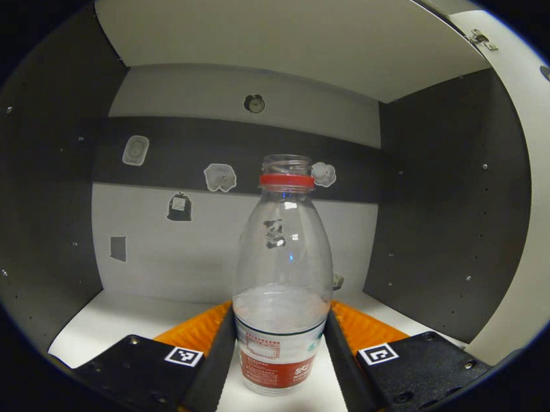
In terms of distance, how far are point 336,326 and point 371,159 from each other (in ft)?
1.061

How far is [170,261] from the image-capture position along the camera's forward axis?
0.895ft

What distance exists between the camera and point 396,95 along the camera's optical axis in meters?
0.278

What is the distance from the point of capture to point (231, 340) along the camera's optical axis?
102 mm

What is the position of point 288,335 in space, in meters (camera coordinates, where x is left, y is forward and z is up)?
(-0.007, 0.088, -0.076)

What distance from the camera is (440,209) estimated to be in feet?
0.725

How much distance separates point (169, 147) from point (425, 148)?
0.373m

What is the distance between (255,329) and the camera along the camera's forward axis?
92mm

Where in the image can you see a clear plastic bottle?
[283,269]

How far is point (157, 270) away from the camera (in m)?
0.269

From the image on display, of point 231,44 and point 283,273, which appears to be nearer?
point 283,273

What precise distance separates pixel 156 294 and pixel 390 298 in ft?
1.282

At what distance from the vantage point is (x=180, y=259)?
0.277m

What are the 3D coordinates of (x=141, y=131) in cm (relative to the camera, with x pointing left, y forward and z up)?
(19.2, 23.9, 11.9)

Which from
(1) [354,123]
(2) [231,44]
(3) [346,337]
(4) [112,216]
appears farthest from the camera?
(1) [354,123]

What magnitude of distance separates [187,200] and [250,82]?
22.5 cm

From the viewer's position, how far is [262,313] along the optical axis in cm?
9.3
